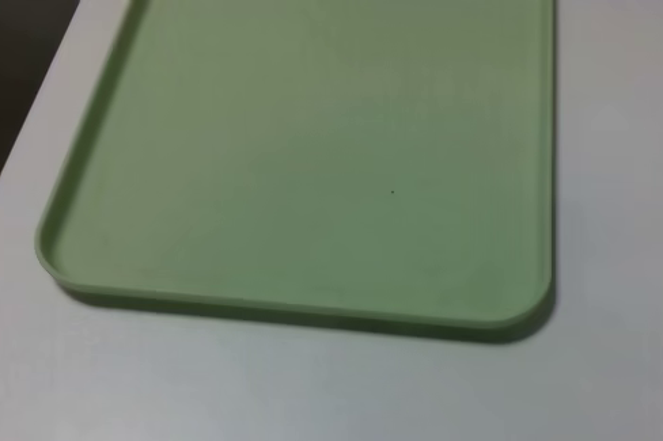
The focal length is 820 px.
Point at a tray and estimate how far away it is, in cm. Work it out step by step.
Location: (319, 151)
Endpoints: (66, 168), (555, 171)
Size in pixels = √((555 − 66)² + (171 − 168)²) = 489 px
Actual size ≈ 26.9 cm
Depth = focal length × actual size ÷ size in pixels = 820 × 26.9 ÷ 489 = 45.1 cm
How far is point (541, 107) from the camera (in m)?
0.489
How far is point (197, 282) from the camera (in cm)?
42.2
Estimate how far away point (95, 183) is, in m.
0.456
